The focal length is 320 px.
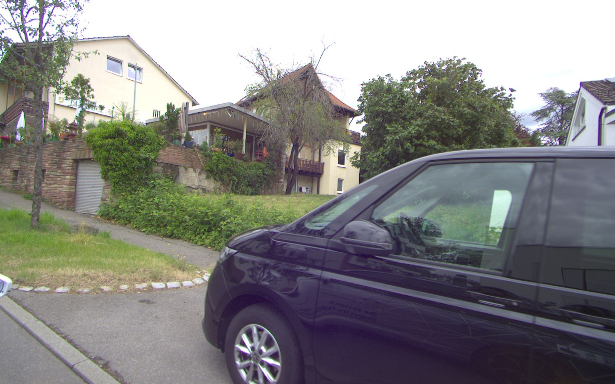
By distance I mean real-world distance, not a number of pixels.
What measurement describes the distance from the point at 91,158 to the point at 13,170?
294 inches

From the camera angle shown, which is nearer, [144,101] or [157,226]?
[157,226]

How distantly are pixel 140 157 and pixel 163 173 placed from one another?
1.46 metres

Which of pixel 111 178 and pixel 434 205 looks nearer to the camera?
pixel 434 205

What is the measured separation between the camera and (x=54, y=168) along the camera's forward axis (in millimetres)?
13089

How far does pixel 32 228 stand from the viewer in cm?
593

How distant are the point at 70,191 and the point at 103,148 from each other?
352 cm

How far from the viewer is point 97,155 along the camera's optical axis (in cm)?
1109

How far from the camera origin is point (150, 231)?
884cm

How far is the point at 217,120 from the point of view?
17.1 m

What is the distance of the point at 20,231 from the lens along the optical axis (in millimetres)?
5755

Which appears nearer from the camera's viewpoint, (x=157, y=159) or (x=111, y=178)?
(x=111, y=178)

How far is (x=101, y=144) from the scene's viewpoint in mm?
10005

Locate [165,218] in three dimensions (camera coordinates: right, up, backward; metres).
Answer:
(-3.99, -0.47, -8.82)

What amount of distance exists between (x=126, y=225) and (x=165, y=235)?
7.04 ft

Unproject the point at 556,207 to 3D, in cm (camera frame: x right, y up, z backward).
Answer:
(117, -3, -149)

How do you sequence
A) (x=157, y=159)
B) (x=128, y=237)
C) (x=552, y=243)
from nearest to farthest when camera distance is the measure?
(x=552, y=243)
(x=128, y=237)
(x=157, y=159)

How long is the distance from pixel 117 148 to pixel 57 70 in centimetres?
448

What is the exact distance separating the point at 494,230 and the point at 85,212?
46.2 feet

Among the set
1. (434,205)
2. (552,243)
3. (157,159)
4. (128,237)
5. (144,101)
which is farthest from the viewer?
(144,101)

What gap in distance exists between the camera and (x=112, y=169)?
1033 centimetres

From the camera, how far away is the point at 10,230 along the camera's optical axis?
5465 mm

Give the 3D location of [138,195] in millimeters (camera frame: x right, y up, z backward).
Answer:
(-5888, 184, -10902)
